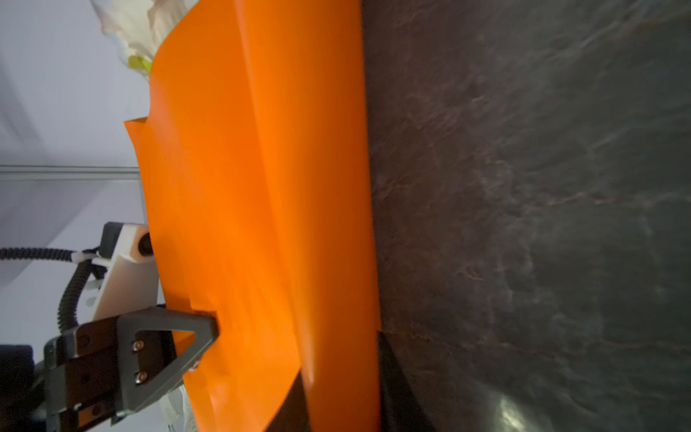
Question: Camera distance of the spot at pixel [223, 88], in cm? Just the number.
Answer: 11.2

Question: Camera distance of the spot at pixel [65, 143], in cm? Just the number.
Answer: 53.7

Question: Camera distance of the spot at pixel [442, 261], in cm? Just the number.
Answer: 9.4

